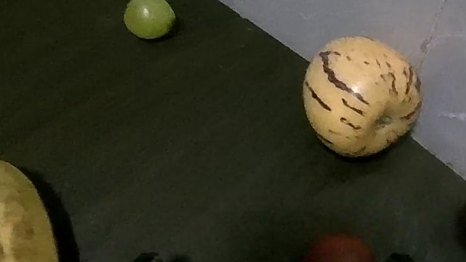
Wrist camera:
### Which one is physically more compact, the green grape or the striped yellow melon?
the green grape

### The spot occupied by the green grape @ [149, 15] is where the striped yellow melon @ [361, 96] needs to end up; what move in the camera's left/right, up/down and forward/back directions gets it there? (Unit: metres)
left: 0.104 meters, then up: 0.053 meters, then forward: 0.060 meters

